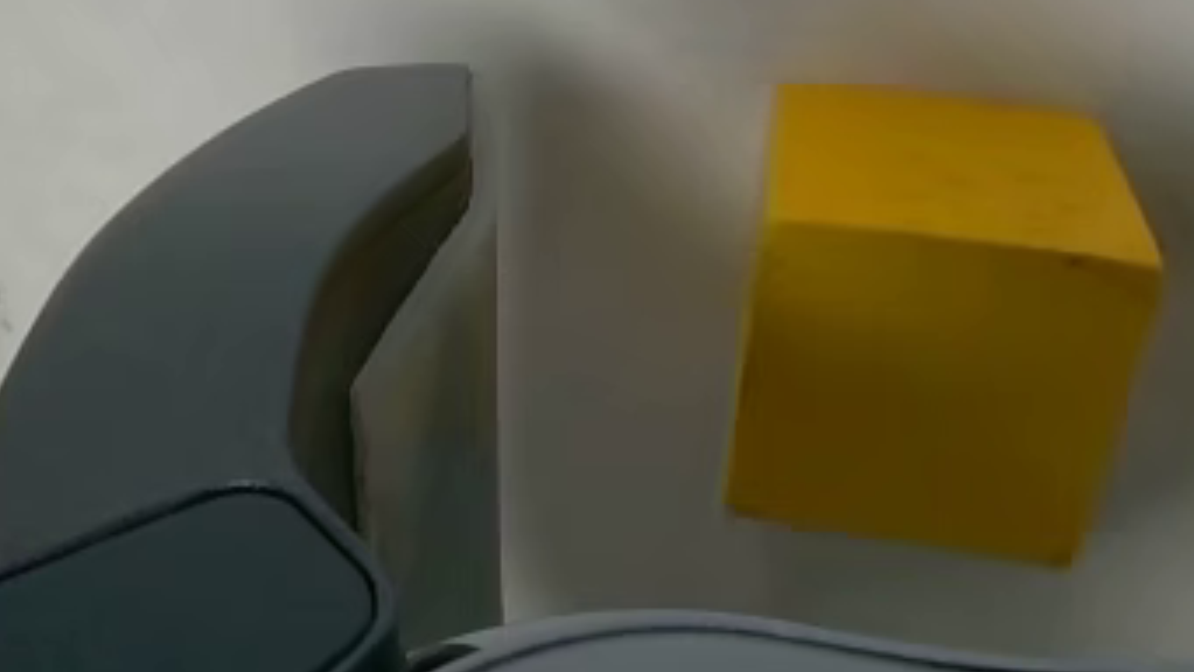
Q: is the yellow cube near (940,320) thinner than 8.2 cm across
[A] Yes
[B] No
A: A
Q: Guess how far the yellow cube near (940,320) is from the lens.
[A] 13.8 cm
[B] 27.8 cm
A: A
